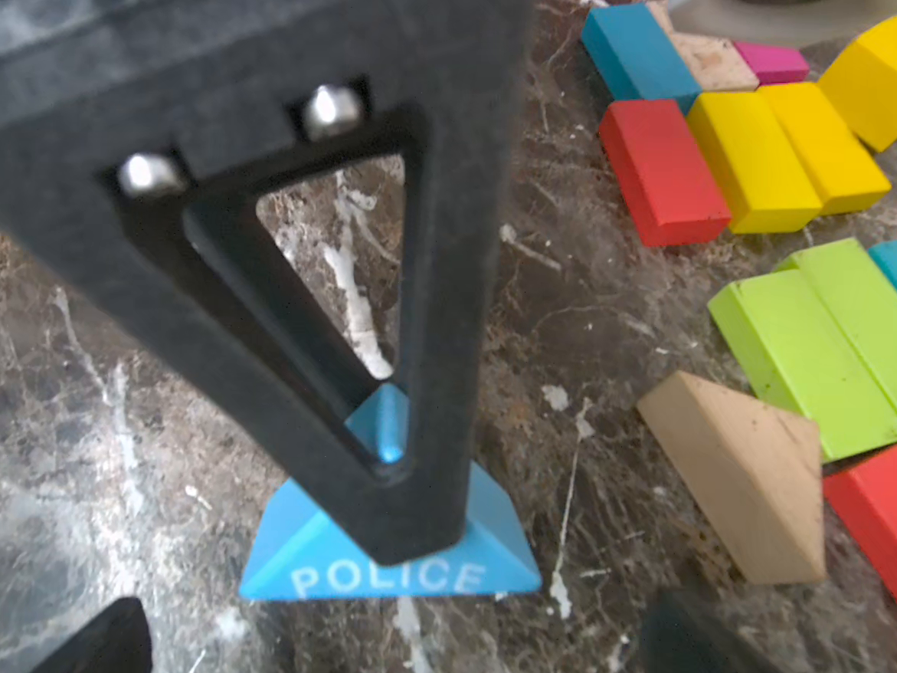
Along the direction of approach, how far does the pink block @ 778,64 lie ahead of the tips? Answer in a sentence.
The along-axis distance from the fingertips to the pink block @ 778,64 works out to 20.3 cm.
Which of the bare wood block @ 742,451 and the blue block @ 308,563 has the smaller distance to the fingertips? Answer in a sentence.
If you compare the bare wood block @ 742,451 and the blue block @ 308,563, the one nearest the gripper jaws is the blue block.
Distance and direction, both horizontal and vertical, from the gripper's aim to the pink block @ 778,64? Answer in a sentence.
To aim the arm at the pink block @ 778,64, jog it 17.3 cm right and 8.2 cm up.
